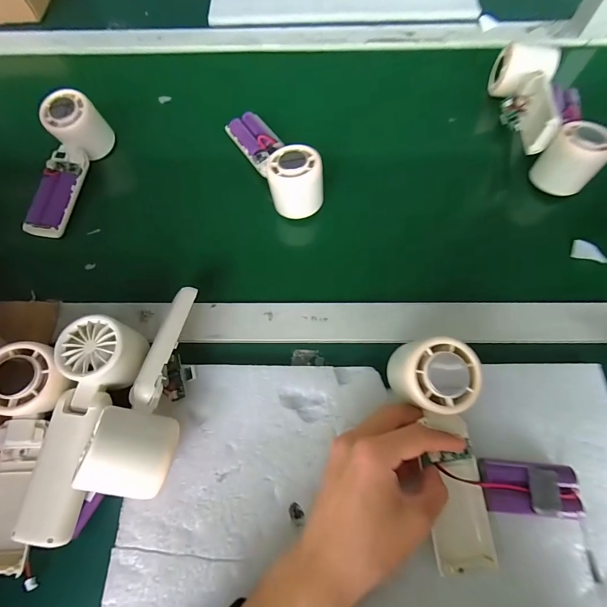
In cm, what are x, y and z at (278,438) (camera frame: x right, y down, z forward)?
(-2.1, 11.3, 27.9)

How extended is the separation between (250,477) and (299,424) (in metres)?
0.056

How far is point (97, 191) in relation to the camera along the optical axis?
0.414 metres

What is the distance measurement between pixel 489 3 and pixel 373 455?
0.976 m

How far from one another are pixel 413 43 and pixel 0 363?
24.26 inches

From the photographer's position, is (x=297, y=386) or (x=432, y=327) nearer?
(x=297, y=386)

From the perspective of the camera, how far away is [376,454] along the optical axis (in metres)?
0.212

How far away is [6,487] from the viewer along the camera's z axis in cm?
26.7

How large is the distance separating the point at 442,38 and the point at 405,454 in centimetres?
56.8

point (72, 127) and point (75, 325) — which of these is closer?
point (75, 325)

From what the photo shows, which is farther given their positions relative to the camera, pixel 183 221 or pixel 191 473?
pixel 183 221

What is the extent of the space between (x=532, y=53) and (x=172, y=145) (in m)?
0.504

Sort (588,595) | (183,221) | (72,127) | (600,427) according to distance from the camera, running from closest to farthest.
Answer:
(588,595) < (600,427) < (72,127) < (183,221)

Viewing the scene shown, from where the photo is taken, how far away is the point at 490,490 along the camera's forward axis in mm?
248

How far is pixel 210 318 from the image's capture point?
32.5 centimetres

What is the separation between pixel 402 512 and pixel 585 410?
7.89 inches

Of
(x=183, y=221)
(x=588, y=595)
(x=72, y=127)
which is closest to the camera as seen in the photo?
(x=588, y=595)

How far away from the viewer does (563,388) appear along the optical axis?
0.292 m

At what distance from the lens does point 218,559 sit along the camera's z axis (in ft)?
0.816

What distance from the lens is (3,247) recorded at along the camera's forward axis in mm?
1125

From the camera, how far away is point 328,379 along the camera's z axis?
298 millimetres

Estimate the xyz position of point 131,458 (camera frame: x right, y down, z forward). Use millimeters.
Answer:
(-117, 106, 227)

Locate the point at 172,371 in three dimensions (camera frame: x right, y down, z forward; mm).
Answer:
(-115, 60, 292)
